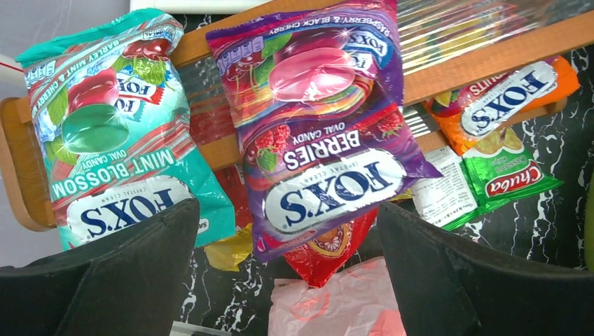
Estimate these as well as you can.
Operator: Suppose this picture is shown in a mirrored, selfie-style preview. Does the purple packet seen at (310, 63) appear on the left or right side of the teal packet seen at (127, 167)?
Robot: left
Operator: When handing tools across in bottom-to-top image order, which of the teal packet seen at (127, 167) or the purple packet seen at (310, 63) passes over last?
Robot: the purple packet
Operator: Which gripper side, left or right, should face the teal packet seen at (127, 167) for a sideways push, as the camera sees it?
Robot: left
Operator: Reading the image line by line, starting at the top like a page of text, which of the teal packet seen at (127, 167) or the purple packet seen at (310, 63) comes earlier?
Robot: the purple packet
